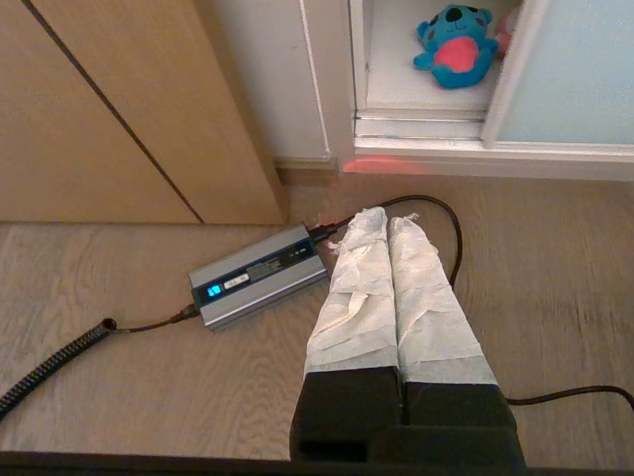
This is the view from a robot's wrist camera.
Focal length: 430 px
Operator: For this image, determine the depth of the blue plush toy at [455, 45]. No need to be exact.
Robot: 79 cm
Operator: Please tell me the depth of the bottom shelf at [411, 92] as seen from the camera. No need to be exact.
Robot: 85 cm
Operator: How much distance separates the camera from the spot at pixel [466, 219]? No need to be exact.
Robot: 81 cm
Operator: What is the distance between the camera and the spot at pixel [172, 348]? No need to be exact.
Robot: 78 cm
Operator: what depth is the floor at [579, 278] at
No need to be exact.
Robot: 73 cm
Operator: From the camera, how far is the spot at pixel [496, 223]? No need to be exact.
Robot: 80 cm
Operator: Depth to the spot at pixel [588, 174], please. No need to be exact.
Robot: 80 cm
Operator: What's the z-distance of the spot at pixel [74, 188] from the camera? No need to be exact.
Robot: 75 cm
